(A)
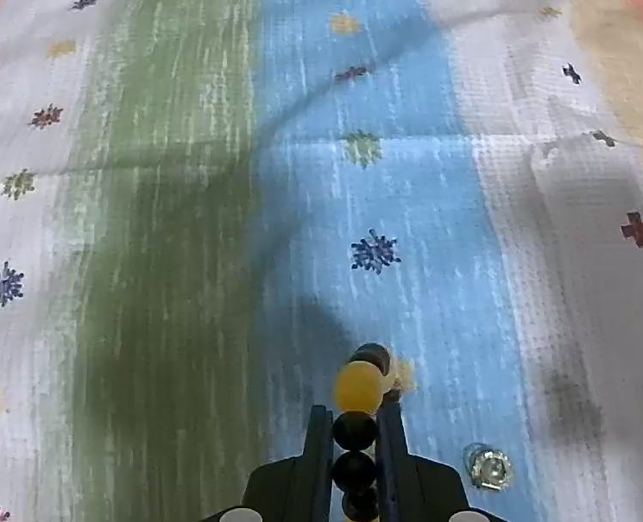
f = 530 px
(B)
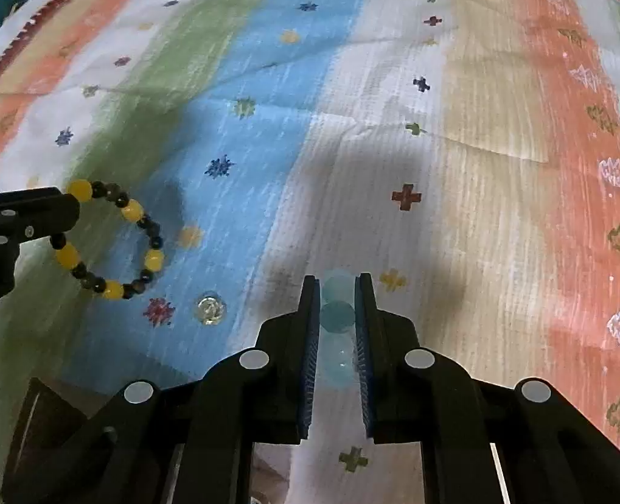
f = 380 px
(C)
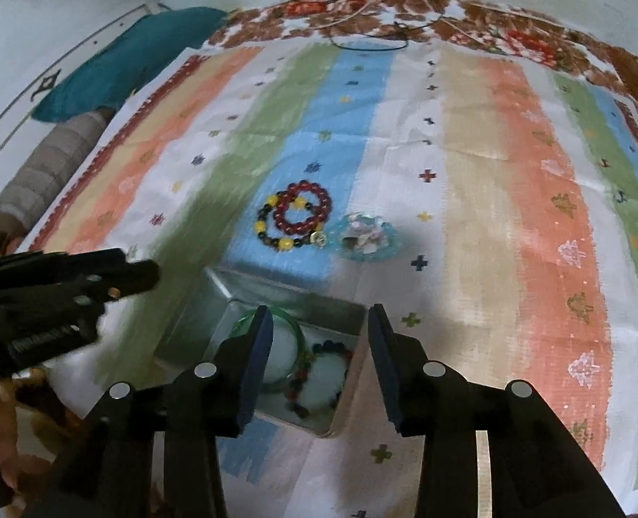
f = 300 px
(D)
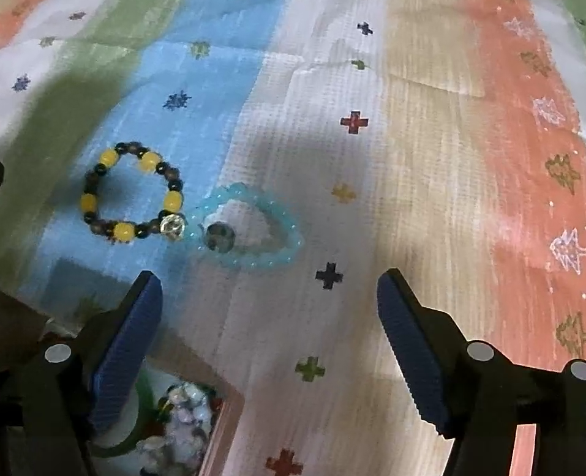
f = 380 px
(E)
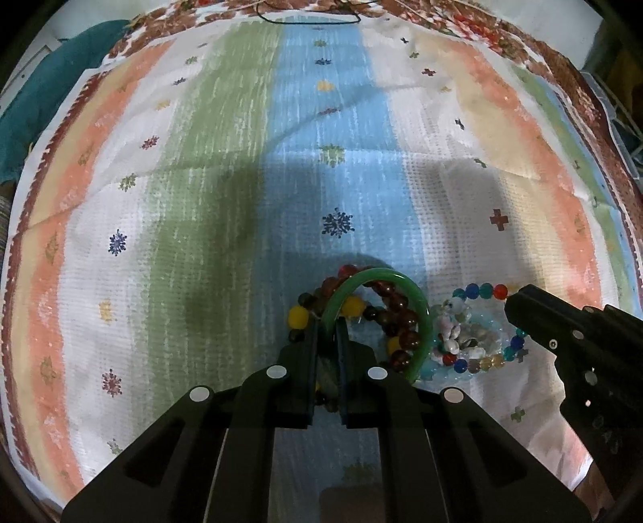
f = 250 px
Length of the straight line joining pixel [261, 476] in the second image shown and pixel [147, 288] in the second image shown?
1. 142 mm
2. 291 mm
1
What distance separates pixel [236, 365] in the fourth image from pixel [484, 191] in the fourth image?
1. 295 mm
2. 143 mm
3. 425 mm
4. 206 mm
4
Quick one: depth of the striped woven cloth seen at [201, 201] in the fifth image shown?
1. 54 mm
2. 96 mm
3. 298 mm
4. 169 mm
4
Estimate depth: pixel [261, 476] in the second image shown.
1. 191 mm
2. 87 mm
1
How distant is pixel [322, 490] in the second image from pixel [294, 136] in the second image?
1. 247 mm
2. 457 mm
1
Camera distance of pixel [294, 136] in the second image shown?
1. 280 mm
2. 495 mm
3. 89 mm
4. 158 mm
1
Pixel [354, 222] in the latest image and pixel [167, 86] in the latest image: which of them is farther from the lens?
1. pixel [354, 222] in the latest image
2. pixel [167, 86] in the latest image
2
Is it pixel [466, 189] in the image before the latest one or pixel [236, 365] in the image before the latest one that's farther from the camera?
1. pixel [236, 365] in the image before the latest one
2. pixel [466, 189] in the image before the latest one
2
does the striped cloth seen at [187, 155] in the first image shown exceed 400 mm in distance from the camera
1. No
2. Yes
1
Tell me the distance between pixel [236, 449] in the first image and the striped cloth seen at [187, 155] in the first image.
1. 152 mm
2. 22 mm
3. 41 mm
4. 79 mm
1
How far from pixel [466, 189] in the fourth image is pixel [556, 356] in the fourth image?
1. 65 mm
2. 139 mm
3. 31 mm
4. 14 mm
2
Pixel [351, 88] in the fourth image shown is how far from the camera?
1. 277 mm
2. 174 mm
1
